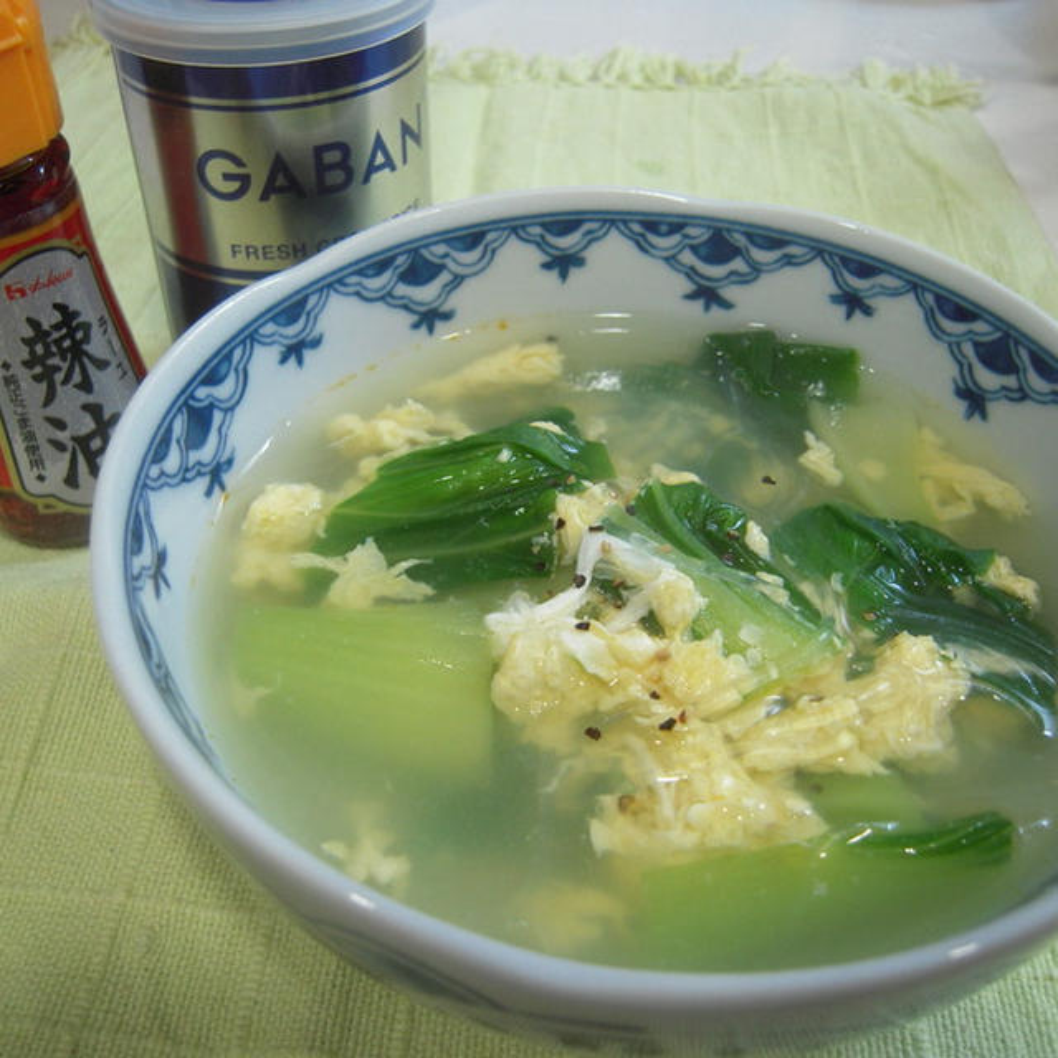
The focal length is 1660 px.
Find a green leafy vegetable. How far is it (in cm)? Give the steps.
Location: (822, 896)
Edges: (633, 926), (1004, 870)
Size in the image = sqrt((1004 - 633)^2 + (926 - 870)^2) = 375 px
True size ≈ 4.6 cm
Depth = focal length * true size / size in the image = 1660 * 4.6 / 375 = 20.4 cm
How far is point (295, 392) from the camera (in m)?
0.27
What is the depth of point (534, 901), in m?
0.21
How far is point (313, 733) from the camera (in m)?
0.23
